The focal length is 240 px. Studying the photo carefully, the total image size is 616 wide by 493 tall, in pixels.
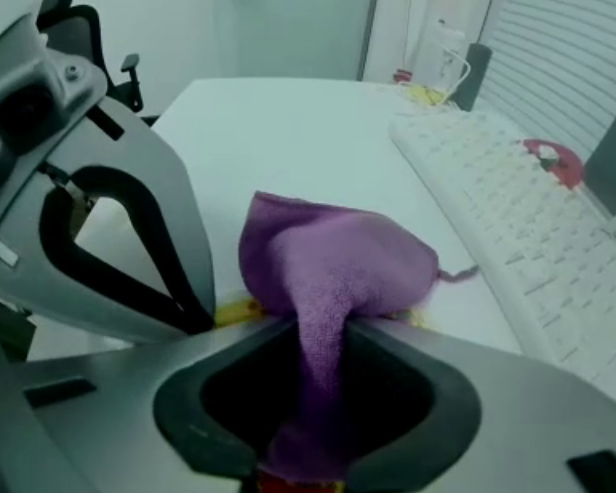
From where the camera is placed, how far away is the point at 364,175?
0.716 ft

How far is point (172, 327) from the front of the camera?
0.348 feet

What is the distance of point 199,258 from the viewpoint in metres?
0.11

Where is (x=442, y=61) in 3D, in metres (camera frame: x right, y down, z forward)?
(0.894, -1.176, 1.150)

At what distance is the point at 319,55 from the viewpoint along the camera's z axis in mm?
1152

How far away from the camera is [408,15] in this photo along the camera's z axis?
3.391 ft

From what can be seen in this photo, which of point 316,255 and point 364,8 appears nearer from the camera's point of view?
point 316,255

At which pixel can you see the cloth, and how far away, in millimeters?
(324, 266), 120 millimeters

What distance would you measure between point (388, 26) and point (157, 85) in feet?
5.14

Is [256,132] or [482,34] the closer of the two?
[256,132]

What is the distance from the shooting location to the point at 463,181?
7.07 inches

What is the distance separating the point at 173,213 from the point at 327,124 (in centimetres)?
23.4

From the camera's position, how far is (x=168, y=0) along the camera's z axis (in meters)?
0.82

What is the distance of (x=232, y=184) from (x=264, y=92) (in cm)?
21.9

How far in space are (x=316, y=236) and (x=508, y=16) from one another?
624 millimetres

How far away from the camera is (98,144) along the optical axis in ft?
0.24

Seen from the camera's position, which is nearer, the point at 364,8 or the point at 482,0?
the point at 482,0

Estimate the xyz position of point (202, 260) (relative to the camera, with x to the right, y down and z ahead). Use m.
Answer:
(-0.051, 0.008, 0.114)
